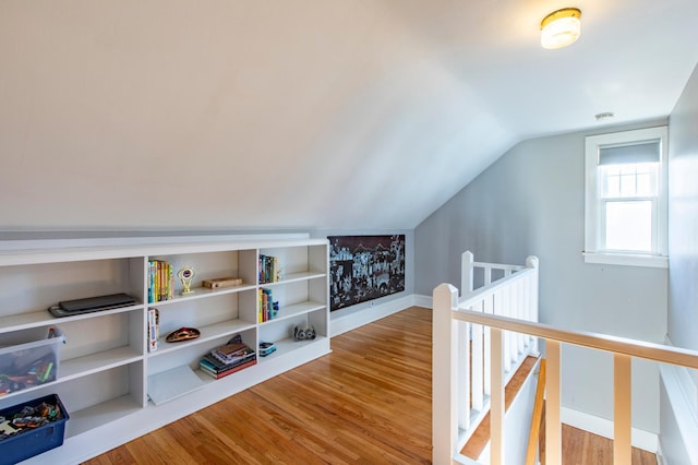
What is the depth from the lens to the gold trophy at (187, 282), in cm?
236.9
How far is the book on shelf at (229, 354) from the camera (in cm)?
258.4
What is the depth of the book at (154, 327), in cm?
209.6
